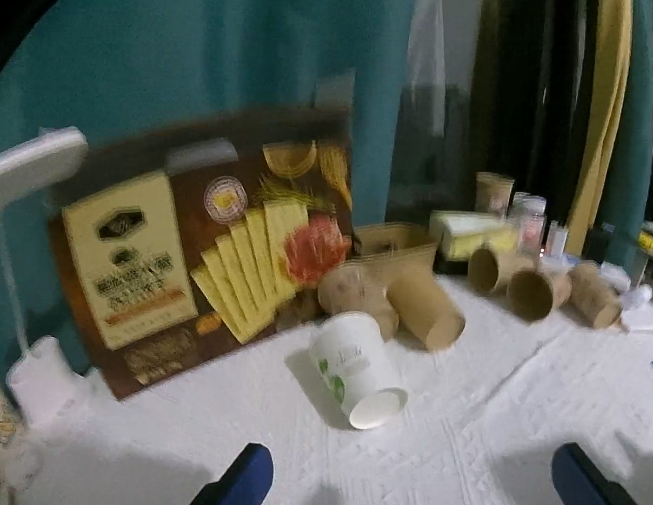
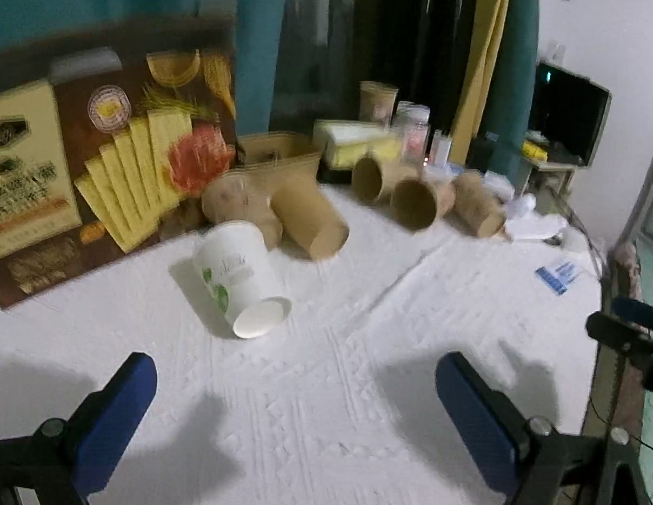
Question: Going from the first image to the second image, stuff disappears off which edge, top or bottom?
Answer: Top.

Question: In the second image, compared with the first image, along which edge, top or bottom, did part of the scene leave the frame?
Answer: Top.

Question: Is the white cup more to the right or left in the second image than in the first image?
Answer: Left.

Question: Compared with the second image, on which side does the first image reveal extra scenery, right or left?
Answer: Left.

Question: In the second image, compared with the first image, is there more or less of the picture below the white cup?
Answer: More.

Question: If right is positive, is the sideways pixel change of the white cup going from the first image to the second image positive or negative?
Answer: Negative.

